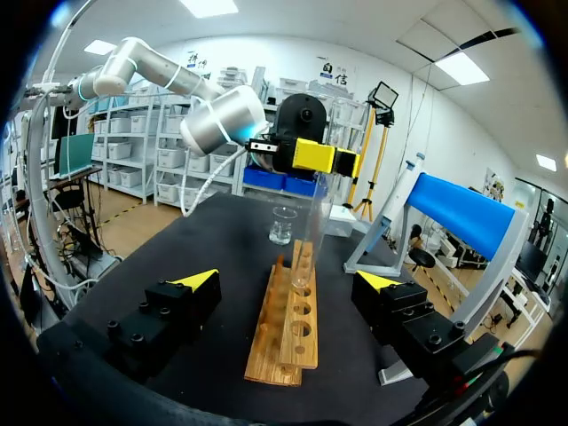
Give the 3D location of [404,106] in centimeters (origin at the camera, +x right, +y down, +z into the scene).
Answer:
(164.8, -143.8, 198.2)

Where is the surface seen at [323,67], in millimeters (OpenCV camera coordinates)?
(469, -1835, 1925)

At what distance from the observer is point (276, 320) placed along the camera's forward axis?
0.24 m

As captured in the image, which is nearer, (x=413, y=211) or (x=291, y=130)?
(x=291, y=130)

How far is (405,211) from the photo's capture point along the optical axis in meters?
0.36

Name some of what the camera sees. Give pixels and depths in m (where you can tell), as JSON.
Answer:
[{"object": "rack", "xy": [286, 333], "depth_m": 0.155}, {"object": "small glass beaker", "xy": [284, 226]}]

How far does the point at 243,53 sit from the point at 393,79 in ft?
7.00

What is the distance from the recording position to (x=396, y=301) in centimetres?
6.3

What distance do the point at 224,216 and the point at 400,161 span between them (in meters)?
2.53

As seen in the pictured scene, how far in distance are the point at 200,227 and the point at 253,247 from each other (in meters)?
0.17

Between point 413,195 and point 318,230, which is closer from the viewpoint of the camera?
point 318,230

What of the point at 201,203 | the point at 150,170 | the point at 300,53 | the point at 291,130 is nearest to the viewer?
the point at 291,130

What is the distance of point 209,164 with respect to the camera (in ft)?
6.73

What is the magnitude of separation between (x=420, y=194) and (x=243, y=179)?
1.78m

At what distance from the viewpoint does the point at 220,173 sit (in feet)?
6.54

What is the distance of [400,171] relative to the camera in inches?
89.55

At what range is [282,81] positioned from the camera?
166.7cm

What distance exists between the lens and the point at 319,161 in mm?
145
